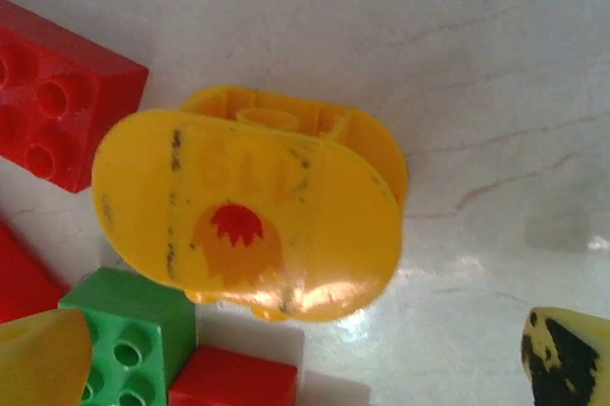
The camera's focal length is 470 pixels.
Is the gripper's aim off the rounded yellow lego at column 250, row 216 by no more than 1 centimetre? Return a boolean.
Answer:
false
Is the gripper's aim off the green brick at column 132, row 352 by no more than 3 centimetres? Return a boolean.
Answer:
false
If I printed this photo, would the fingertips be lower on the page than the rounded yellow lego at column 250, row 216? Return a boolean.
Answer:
True.
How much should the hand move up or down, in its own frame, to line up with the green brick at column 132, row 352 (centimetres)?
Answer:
3 centimetres down.
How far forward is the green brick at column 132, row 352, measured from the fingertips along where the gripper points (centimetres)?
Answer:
Approximately 2 centimetres.
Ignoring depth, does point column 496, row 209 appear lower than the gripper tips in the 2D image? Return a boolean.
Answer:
False.
